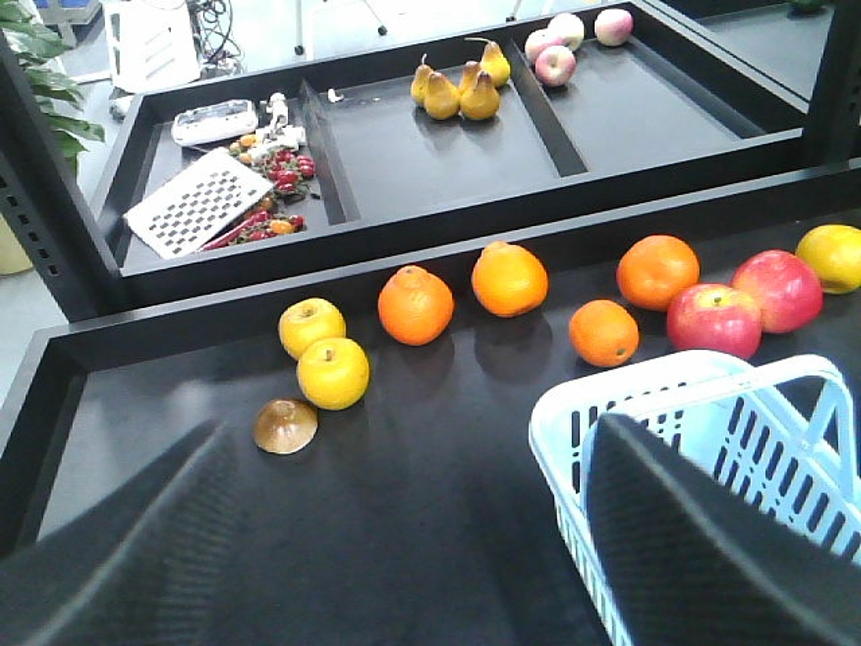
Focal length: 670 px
Q1. In a horizontally flipped copy of this photo, which side of the orange seen at (509,279) would the dark apple be on: right or left?
A1. Left.

Q2. Suppose the image is rotated so its left edge becomes the top edge. Would the dark apple be above or below the orange seen at (509,279)?
A2. Below.

